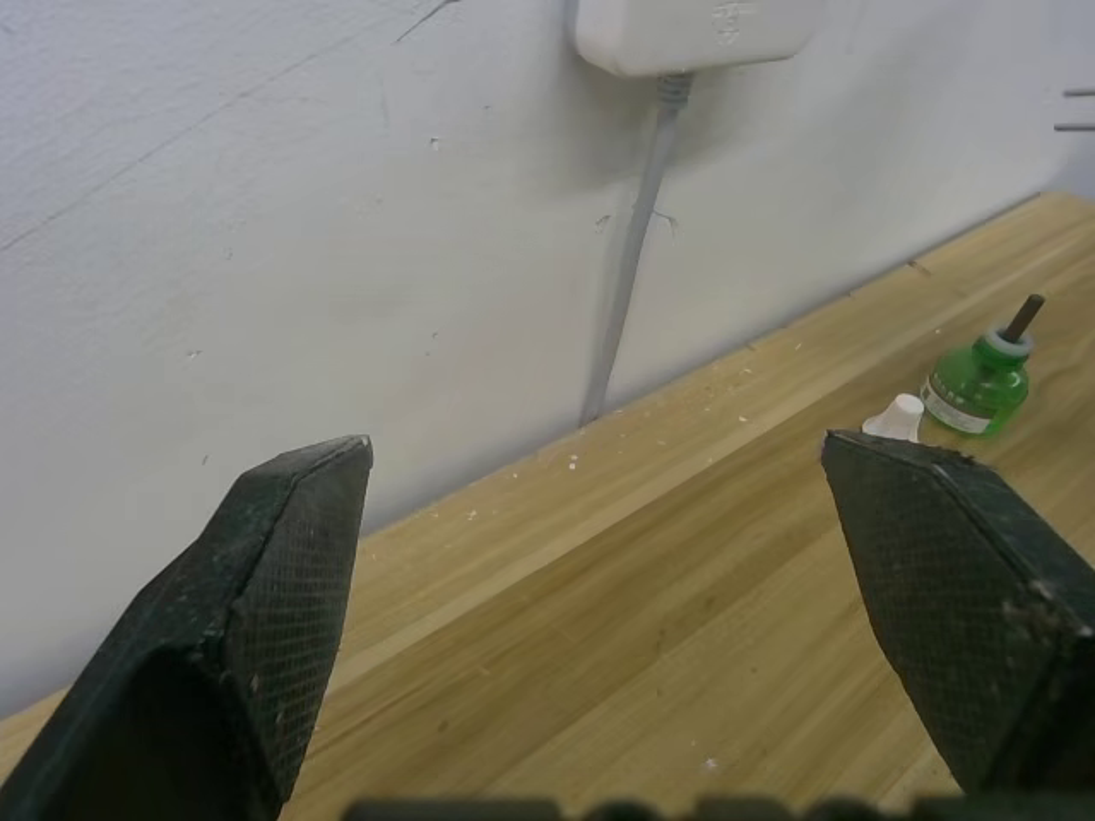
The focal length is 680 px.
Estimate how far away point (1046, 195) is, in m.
0.58
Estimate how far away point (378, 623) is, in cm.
26.5
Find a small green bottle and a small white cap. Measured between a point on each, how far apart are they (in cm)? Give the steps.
Small green bottle: pixel (976, 389), depth ~ 34.3 cm
Small white cap: pixel (899, 423), depth ~ 31.5 cm
Gap in the image plane ~ 5.7 cm
Depth gap = 34.3 - 31.5 = 2.8 cm
Straight-line distance = sqrt(gap in the image plane**2 + depth gap**2) = sqrt(5.7**2 + 2.8**2) = 6.4 cm
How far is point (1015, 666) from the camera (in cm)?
6.3
